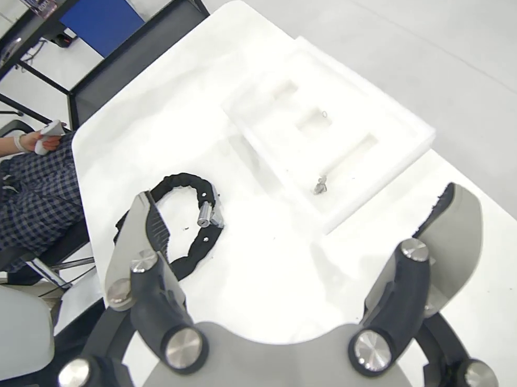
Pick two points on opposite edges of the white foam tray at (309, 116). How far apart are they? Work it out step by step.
Actual size ≈ 19.8 cm
Opposite edges: (272, 170), (372, 85)
Size in pixels = √((372 - 272)² + (170 - 85)²) = 131 px
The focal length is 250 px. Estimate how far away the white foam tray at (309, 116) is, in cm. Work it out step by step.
Depth = focal length × actual size / size in pixels = 250 × 19.8 / 131 = 37.8 cm
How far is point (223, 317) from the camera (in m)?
0.364
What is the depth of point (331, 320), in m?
0.317
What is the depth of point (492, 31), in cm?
99.0
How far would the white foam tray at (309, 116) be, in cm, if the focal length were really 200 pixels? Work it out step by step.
Depth = focal length × actual size / size in pixels = 200 × 19.8 / 131 = 30.2 cm
